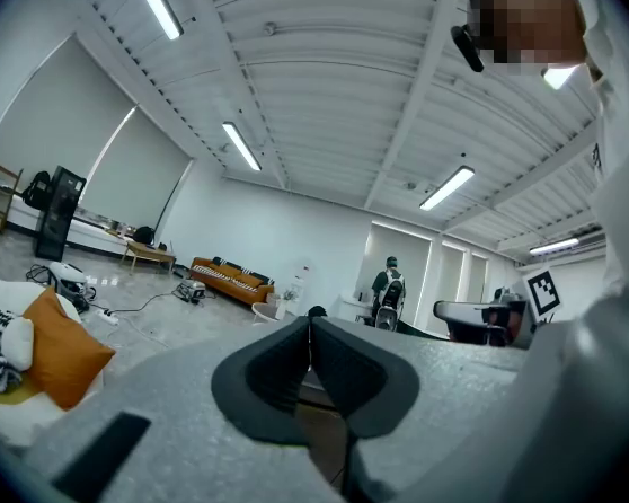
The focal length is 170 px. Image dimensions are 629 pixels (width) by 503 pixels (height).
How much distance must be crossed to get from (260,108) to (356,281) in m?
3.551

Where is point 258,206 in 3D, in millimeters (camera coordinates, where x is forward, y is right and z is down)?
(3963, -1389, -1092)

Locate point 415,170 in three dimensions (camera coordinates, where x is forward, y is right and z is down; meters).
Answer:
(2.156, 1.538, -1.180)

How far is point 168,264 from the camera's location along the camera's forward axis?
2.958m

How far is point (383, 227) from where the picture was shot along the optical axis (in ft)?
12.216

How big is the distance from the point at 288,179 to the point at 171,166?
268.3 centimetres

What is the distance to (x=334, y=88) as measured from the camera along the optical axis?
129.7cm

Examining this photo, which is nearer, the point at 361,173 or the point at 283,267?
the point at 361,173

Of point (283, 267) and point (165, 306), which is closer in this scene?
point (165, 306)

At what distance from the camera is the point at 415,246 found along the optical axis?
363.4cm

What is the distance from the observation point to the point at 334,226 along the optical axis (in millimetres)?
3736

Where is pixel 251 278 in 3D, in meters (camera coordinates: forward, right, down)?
(3.493, -1.329, 0.584)

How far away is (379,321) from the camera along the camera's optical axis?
2706mm

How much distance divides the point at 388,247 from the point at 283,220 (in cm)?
249.2

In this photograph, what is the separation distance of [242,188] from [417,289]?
16.313 ft

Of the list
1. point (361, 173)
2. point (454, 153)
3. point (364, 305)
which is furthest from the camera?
point (364, 305)

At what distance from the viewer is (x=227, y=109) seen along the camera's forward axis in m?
1.895

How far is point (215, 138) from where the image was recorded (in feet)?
8.891

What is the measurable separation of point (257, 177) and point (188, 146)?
5.942ft

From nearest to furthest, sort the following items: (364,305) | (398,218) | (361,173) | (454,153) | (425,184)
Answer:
1. (454,153)
2. (425,184)
3. (361,173)
4. (364,305)
5. (398,218)

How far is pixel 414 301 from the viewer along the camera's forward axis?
3.490 meters

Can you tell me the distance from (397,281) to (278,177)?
3049 millimetres
